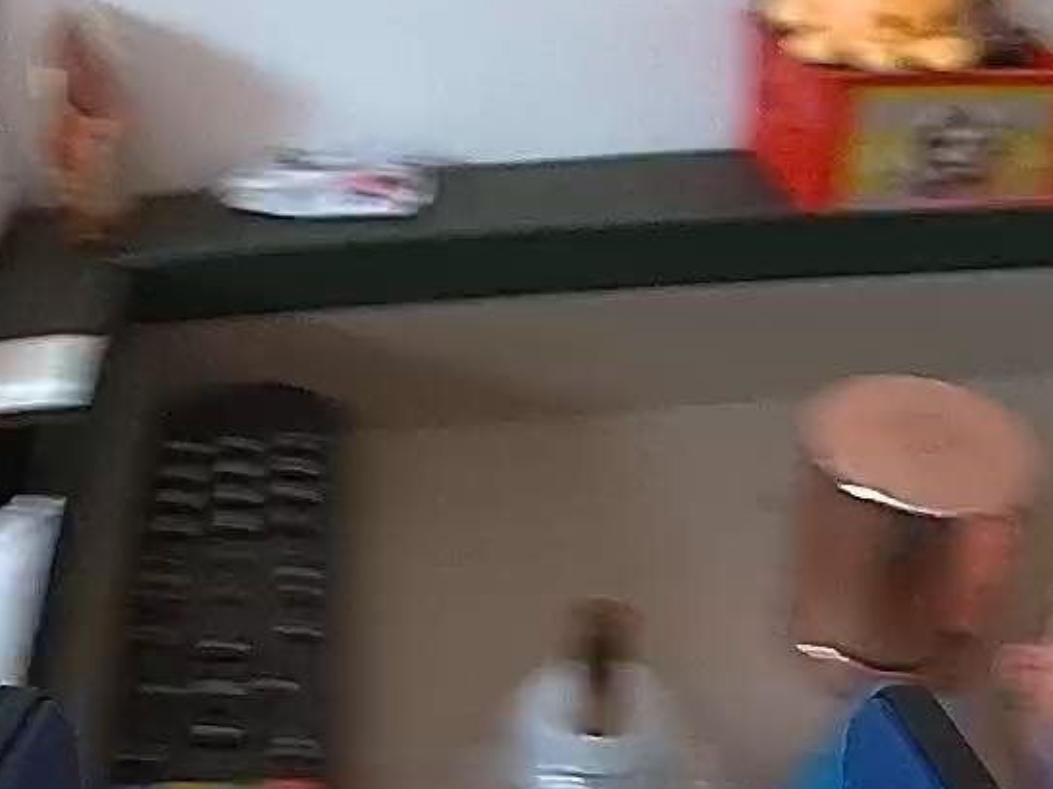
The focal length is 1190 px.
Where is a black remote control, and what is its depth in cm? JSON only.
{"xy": [216, 770], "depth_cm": 20.2}
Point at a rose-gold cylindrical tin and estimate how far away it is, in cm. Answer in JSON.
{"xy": [923, 476], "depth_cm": 20.6}
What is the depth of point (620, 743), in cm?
15.5
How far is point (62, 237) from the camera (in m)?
1.138
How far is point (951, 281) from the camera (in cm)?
30.5
